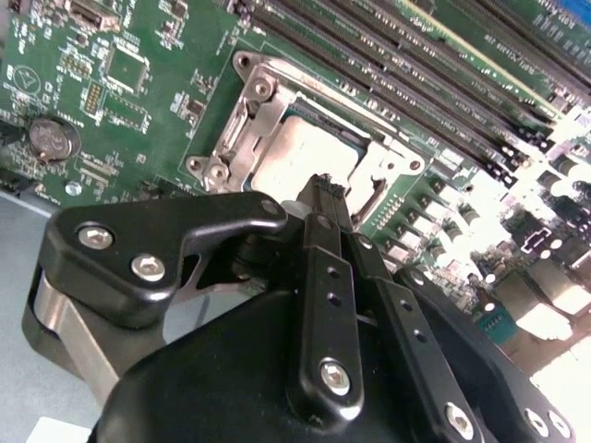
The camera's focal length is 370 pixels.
* **range to the spot at (235, 394):** 60 mm.
* **depth at the spot at (437, 289):** 119 mm.
* **the spot at (544, 114) depth estimate:** 147 mm.
* **distance from camera to the spot at (96, 185):** 194 mm.
